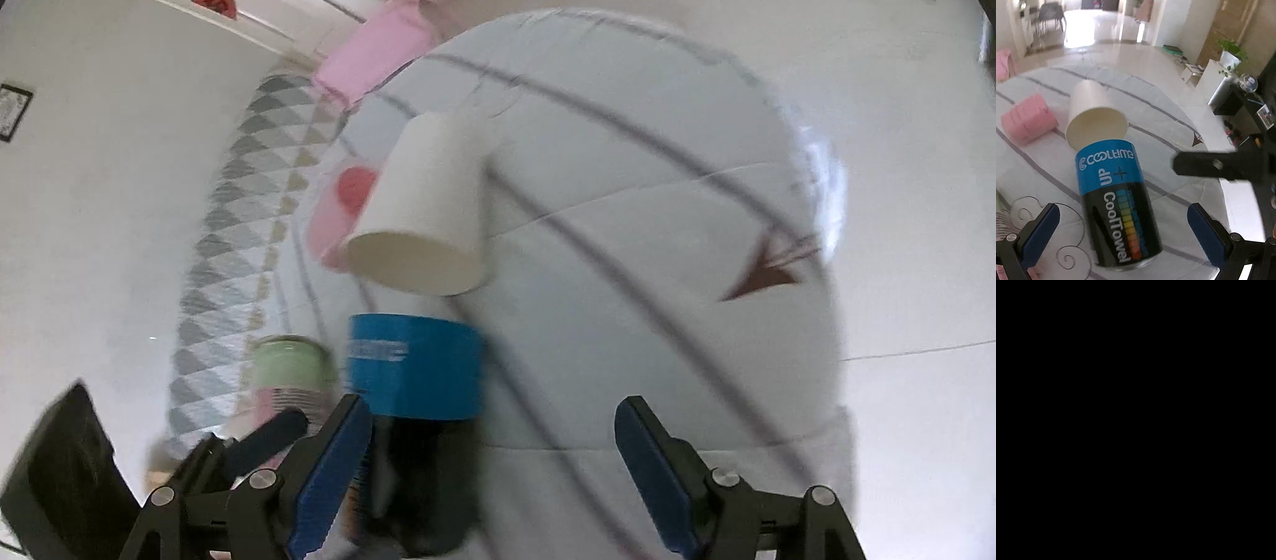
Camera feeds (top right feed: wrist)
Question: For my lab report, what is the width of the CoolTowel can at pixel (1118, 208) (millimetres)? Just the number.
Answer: 56

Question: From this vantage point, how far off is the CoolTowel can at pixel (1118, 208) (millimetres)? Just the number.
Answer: 112

